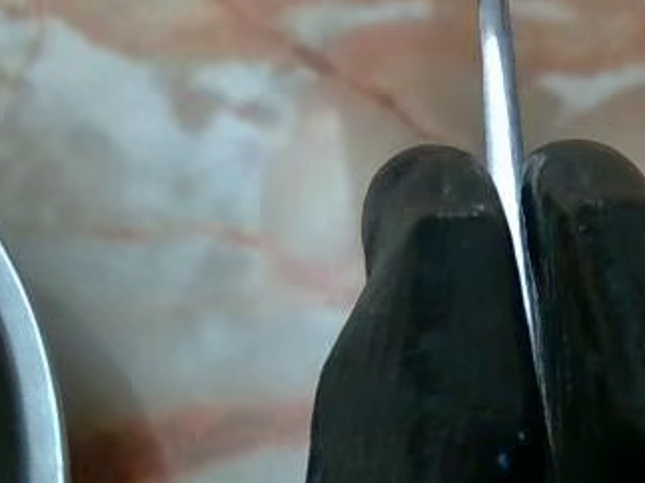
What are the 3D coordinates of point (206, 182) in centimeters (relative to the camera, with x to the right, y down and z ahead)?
(-2.5, -1.3, 17.6)

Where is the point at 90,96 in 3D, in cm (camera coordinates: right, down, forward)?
(-5.4, -3.4, 19.2)

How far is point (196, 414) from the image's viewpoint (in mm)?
148

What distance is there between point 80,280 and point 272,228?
3.9 centimetres

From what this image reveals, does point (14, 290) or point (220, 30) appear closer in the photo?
point (14, 290)

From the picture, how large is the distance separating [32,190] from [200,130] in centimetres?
3.8

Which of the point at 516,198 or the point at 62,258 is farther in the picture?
the point at 62,258

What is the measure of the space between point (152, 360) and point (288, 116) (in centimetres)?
6.3

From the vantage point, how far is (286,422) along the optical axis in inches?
5.79

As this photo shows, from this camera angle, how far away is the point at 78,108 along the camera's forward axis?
0.190 metres

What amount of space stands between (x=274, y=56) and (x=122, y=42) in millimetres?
39

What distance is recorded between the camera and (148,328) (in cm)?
15.8

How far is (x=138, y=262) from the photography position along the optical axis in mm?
166

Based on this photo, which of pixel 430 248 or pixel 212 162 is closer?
pixel 430 248

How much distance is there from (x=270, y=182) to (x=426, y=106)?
0.040 m

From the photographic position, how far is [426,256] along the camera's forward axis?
7.1 cm

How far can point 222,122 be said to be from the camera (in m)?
0.184

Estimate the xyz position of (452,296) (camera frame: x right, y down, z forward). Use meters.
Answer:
(0.011, 0.005, 0.066)

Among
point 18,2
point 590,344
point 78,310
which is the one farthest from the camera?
point 18,2

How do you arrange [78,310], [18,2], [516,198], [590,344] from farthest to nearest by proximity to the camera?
1. [18,2]
2. [78,310]
3. [516,198]
4. [590,344]

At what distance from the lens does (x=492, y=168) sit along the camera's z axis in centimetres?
11.9

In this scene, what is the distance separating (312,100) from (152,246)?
50 millimetres

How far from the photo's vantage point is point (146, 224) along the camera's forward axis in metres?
0.171
